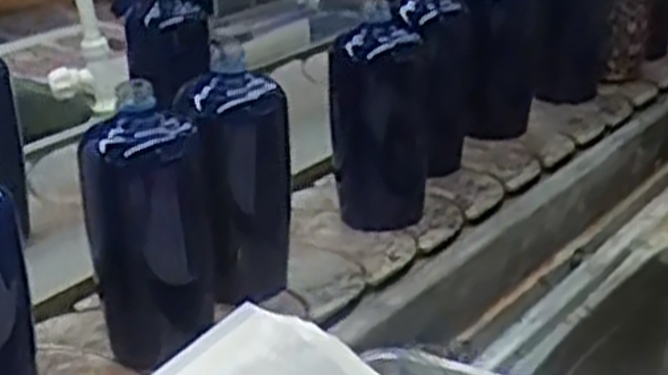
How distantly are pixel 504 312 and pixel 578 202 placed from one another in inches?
5.76

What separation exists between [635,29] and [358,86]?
56.9 centimetres

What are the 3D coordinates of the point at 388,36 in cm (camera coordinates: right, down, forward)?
(4.6, -12.8, 90.5)

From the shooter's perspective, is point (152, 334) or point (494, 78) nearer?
point (152, 334)

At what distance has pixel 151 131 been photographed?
691 mm

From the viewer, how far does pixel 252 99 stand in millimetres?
783

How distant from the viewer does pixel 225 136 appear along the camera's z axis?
2.576 ft

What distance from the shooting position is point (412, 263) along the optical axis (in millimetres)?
859

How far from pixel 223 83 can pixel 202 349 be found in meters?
0.210

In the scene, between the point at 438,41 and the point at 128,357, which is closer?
the point at 128,357

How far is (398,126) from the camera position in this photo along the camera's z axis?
3.119 ft

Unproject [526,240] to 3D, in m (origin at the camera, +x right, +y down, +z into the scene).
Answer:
(0.164, 0.046, 0.912)

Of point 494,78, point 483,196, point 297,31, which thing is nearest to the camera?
point 483,196

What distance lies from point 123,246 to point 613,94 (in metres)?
0.771

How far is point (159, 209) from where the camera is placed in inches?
27.63

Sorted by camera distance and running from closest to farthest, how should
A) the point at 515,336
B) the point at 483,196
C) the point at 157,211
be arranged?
the point at 157,211
the point at 515,336
the point at 483,196

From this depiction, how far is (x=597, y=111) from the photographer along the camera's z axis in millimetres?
1258

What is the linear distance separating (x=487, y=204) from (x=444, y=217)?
0.051 meters

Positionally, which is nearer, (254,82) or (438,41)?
(254,82)

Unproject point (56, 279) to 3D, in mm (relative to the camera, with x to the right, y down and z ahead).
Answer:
(-262, 86, 982)

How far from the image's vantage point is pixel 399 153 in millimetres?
959

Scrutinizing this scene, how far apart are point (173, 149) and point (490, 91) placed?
58.0 cm

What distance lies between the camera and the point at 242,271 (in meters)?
0.816
